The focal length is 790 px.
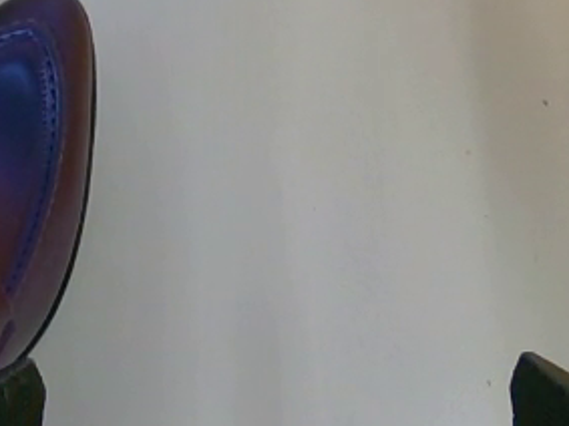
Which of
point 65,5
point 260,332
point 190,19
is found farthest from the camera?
point 190,19

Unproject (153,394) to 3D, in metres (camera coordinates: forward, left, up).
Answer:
(0.352, 0.059, -0.083)

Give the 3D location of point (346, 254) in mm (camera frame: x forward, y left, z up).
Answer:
(418, -33, -22)

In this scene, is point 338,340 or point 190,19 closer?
point 338,340

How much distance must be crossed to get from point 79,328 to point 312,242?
0.129 m

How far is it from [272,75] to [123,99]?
86 mm

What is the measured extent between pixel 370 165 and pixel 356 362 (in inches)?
4.41

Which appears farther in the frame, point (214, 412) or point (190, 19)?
point (190, 19)

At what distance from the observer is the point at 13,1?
339mm

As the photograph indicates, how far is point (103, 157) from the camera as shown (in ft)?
1.247

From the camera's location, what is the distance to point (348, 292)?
411 millimetres

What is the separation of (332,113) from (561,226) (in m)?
0.164

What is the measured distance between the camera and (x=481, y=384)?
427 mm

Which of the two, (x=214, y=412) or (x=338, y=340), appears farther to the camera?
(x=338, y=340)

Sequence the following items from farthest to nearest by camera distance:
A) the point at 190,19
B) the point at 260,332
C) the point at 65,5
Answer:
1. the point at 190,19
2. the point at 260,332
3. the point at 65,5

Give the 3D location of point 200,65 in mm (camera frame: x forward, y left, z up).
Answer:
(418, 44, 76)

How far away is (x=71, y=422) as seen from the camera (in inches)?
13.14

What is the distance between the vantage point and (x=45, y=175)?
12.43 inches

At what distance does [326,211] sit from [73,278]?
13.9cm

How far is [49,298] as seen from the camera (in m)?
0.323

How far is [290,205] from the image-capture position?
0.414 metres

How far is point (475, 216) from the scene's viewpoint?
1.518 ft

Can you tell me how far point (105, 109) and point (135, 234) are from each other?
2.53 inches
